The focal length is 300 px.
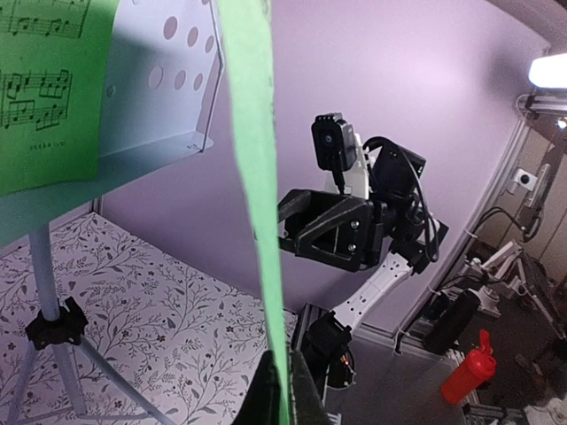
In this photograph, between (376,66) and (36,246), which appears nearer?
(36,246)

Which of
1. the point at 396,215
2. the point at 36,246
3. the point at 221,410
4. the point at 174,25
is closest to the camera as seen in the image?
the point at 36,246

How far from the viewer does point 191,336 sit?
591mm

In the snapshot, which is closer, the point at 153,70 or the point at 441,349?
the point at 153,70

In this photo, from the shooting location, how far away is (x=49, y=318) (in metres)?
0.22

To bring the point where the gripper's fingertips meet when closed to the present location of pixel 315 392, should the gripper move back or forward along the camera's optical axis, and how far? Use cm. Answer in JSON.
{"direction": "back", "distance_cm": 2.6}

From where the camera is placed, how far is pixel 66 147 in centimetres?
13.7

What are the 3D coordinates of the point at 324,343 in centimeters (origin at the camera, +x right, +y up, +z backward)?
(8.6, -26.8, -55.3)

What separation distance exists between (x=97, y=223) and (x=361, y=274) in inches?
30.68

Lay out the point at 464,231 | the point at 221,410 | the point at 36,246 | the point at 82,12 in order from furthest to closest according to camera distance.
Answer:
1. the point at 464,231
2. the point at 221,410
3. the point at 36,246
4. the point at 82,12

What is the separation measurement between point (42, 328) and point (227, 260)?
2.056 ft

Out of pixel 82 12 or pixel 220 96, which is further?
pixel 220 96

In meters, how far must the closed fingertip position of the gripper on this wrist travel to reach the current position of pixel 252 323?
0.64

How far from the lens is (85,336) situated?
1.552 feet

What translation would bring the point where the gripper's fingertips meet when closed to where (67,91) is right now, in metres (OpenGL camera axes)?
(-0.112, 0.113, -0.030)

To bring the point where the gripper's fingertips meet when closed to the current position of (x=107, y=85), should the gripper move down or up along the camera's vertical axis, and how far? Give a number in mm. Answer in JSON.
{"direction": "up", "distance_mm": 133}

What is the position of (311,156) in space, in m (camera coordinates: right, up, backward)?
(0.071, 0.123, -0.698)

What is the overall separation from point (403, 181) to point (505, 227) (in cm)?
52.2

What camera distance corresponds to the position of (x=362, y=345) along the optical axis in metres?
0.74

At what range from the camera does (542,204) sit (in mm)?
502

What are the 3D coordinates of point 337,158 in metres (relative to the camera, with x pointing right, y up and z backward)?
(0.053, 0.046, -0.275)

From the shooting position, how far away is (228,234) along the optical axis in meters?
0.80

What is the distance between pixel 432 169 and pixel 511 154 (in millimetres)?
210

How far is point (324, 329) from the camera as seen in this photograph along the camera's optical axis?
22.36 inches

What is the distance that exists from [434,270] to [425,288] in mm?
57

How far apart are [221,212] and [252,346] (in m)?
0.35

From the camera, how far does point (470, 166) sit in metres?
0.62
